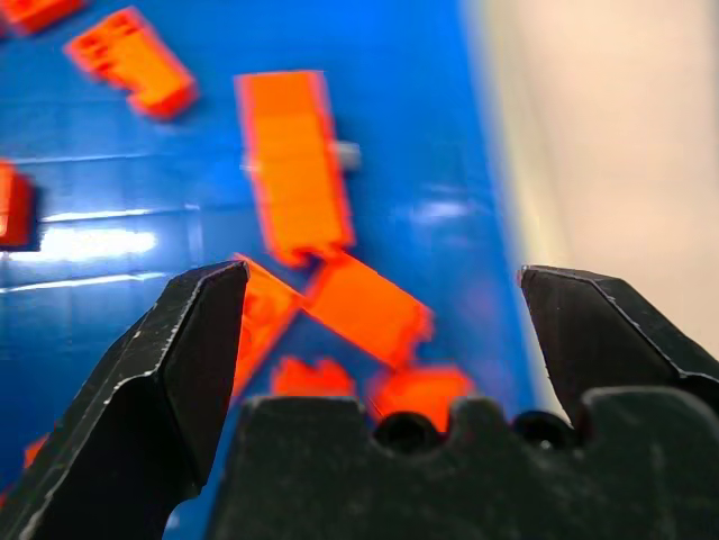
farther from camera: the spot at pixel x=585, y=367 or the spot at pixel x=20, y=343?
the spot at pixel x=20, y=343
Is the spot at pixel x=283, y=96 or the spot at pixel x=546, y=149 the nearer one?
the spot at pixel x=283, y=96
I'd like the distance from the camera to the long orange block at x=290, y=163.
15.7 cm
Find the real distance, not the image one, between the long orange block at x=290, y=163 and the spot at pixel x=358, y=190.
3.7 cm
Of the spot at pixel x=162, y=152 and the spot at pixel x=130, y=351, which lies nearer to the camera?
the spot at pixel x=130, y=351
